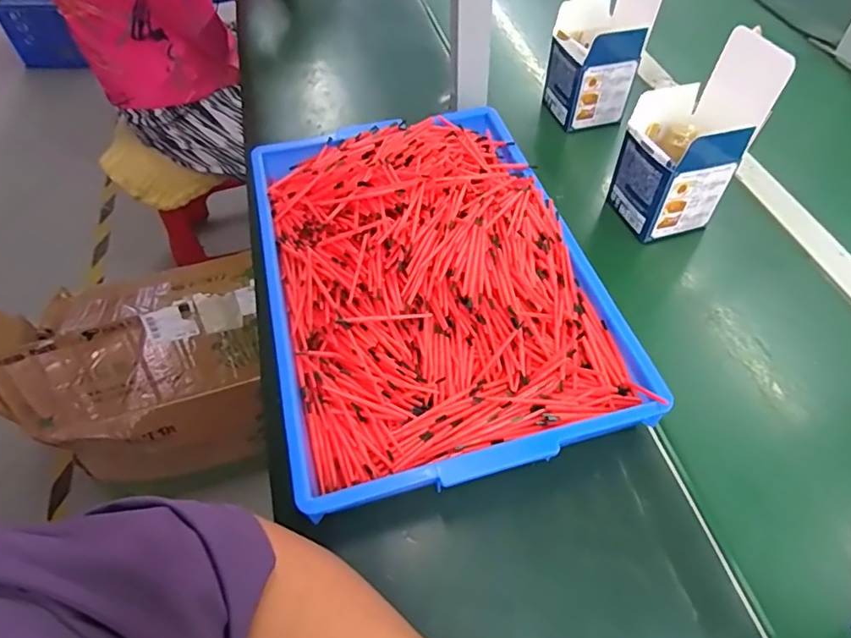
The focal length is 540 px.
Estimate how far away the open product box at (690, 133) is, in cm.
54.8
